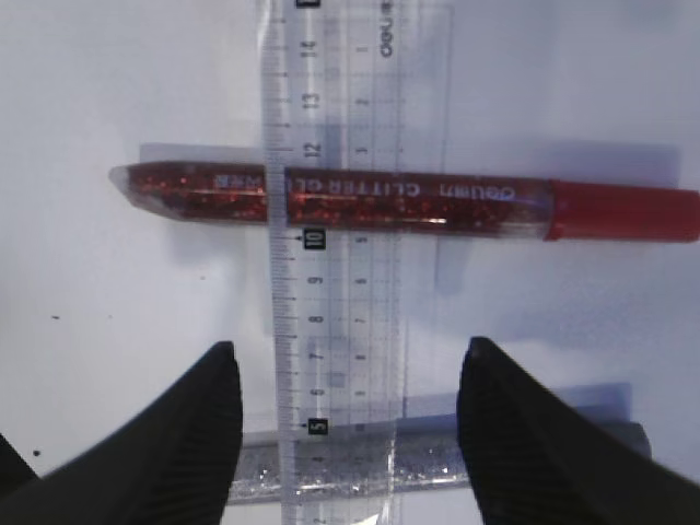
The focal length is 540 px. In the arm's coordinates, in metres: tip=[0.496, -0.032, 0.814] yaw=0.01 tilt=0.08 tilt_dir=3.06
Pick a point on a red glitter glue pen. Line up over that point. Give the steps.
Red glitter glue pen: at (212, 191)
Spot straight below the gripper: (351, 313)
Gap right in the image: about -0.033 m
Gap up in the image: about 0.032 m
Image right, in the arm's axes = (cos(yaw), sin(yaw)) = (cos(0.01), sin(0.01)) = (1.000, 0.010)
Image up, in the arm's axes = (-sin(yaw), cos(yaw)) = (-0.010, 1.000)
Move = gap right * image right + gap up * image up = -0.033 * (1.000, 0.010) + 0.032 * (-0.010, 1.000) = (-0.033, 0.032) m
Target = tip + move = (0.496, -0.032) + (-0.033, 0.032) = (0.463, 0.000) m
Distance to move = sqrt((-0.033)^2 + 0.032^2) = 0.046 m
Lined up already (within 0.02 m)? 0.046 >= 0.02, so no
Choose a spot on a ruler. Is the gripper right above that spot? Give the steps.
Ruler: at (356, 70)
Spot straight below the gripper: (351, 313)
Gap right in the image: about 0.000 m
Gap up in the image: about 0.058 m
Image right, in the arm's axes = (cos(yaw), sin(yaw)) = (cos(0.01), sin(0.01)) = (1.000, 0.010)
Image up, in the arm's axes = (-sin(yaw), cos(yaw)) = (-0.010, 1.000)
Move = gap right * image right + gap up * image up = 0.000 * (1.000, 0.010) + 0.058 * (-0.010, 1.000) = (-0.001, 0.058) m
Target = tip + move = (0.496, -0.032) + (-0.001, 0.058) = (0.495, 0.026) m
Distance to move = sqrt((-0.001)^2 + 0.058^2) = 0.058 m
Lined up (within 0.02 m)? 0.058 >= 0.02, so no
